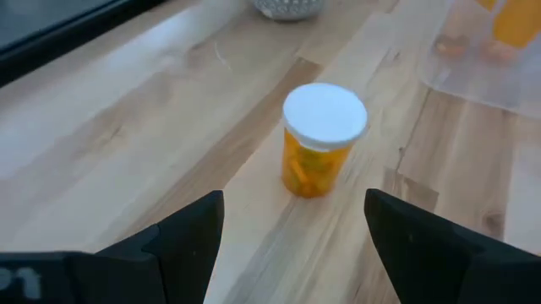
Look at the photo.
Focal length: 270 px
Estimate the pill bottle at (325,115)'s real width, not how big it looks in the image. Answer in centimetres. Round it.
Something like 4 centimeters.

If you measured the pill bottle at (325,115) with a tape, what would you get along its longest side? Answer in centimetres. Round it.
around 8 centimeters

